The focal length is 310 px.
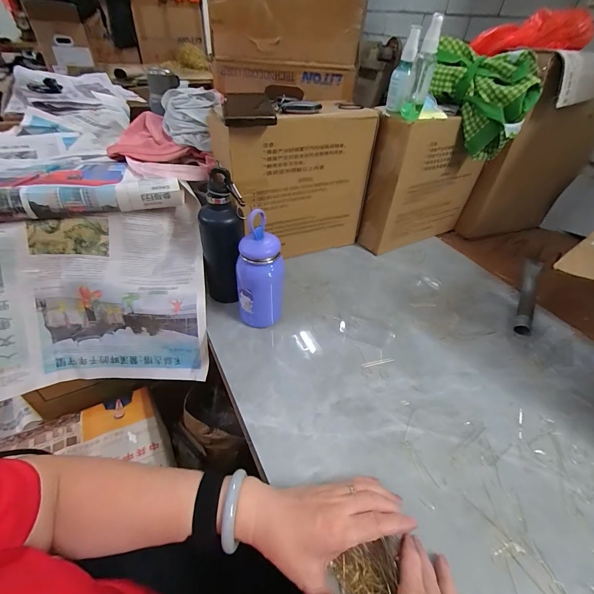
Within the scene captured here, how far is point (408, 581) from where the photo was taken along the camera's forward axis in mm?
265

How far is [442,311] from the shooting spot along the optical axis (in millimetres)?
597

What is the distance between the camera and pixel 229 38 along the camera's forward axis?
0.678 metres

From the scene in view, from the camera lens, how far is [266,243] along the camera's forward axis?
446 mm

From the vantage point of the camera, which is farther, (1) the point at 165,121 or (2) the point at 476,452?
(1) the point at 165,121

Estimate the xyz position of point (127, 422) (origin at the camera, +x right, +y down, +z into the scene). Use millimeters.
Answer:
(-364, 270, 670)

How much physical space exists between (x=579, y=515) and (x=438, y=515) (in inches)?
6.53

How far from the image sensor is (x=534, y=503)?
356 mm

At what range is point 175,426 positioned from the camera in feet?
2.419

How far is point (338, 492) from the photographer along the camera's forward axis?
1.042 feet

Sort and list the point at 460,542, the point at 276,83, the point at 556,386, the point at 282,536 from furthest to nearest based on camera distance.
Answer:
the point at 276,83, the point at 556,386, the point at 460,542, the point at 282,536

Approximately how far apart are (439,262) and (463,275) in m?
0.058

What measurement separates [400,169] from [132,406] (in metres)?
0.751

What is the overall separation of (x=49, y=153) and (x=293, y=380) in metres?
0.764

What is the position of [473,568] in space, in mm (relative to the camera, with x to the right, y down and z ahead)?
(174, 268, 307)

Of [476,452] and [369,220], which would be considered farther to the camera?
[369,220]

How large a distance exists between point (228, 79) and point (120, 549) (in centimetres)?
86.6

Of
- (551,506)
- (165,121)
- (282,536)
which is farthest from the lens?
(165,121)

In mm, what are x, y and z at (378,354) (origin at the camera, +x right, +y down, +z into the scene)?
(132, 94, 506)

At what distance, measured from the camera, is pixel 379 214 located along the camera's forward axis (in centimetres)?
66.4

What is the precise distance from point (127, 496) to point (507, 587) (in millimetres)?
371

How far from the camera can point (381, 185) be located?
625 mm

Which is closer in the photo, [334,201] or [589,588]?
[589,588]
